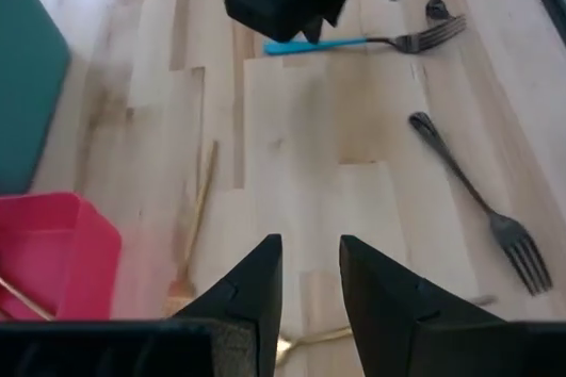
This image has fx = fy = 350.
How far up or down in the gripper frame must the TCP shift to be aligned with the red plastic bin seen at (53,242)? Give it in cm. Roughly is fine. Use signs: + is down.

10

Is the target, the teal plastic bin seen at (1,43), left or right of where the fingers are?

left

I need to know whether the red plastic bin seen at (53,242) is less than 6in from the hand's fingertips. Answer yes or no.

no

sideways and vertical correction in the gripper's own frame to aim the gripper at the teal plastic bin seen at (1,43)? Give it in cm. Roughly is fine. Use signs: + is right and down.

(-27, -7)

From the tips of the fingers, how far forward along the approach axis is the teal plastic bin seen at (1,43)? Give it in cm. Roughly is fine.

24

